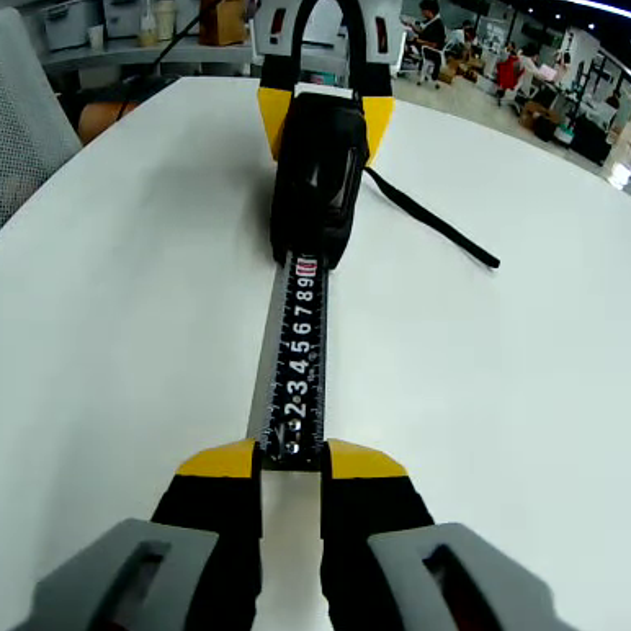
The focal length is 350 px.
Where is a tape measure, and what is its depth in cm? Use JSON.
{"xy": [293, 435], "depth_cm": 12.2}
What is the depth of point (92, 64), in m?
0.84
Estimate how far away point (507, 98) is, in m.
3.94
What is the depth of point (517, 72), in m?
3.66
